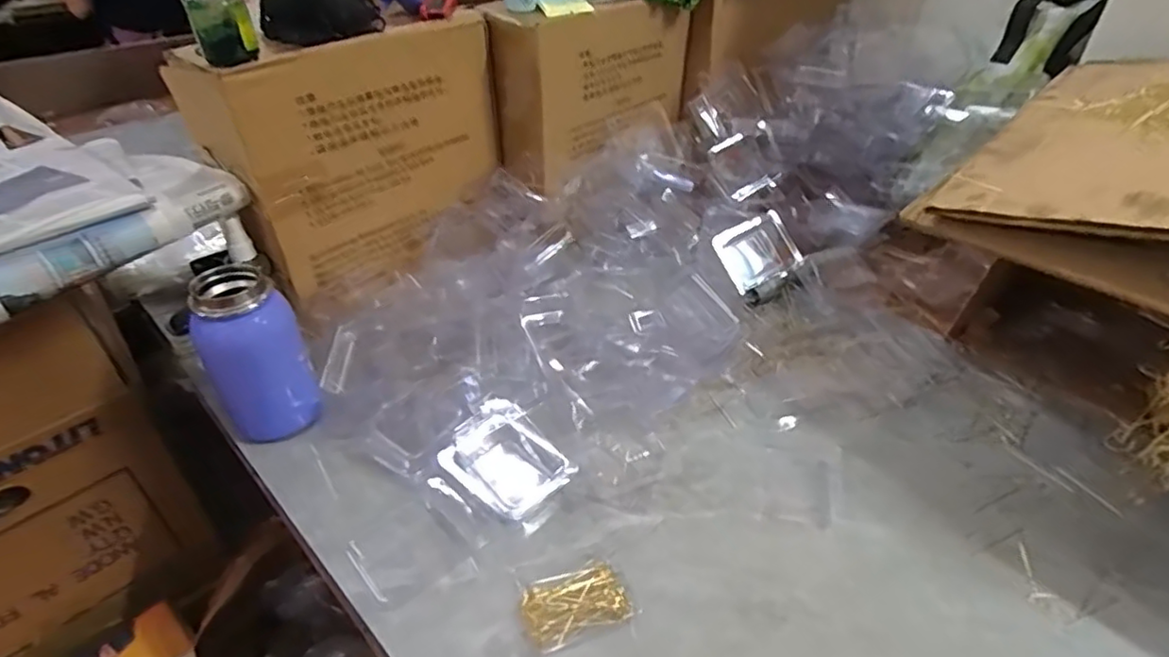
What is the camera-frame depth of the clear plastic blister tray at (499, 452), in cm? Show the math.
Opposite edges: (464, 422), (542, 502)
Physical size parallel to the image plane ≈ 9.1 cm
Size in pixels = √((542 - 464)² + (502 - 422)²) = 112 px
Focal length ≈ 610 px
Distance = focal length · physical size / size in pixels = 610 · 9.1 / 112 = 49.6 cm
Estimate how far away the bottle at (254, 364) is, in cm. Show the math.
Opposite edges: (212, 268), (296, 434)
Physical size parallel to the image plane ≈ 15.5 cm
Size in pixels = √((296 - 212)² + (434 - 268)²) = 186 px
Distance = focal length · physical size / size in pixels = 610 · 15.5 / 186 = 50.8 cm
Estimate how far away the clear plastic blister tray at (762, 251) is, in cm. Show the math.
Opposite edges: (734, 225), (774, 296)
Physical size parallel to the image plane ≈ 9.4 cm
Size in pixels = √((774 - 734)² + (296 - 225)²) = 81 px
Distance = focal length · physical size / size in pixels = 610 · 9.4 / 81 = 70.8 cm
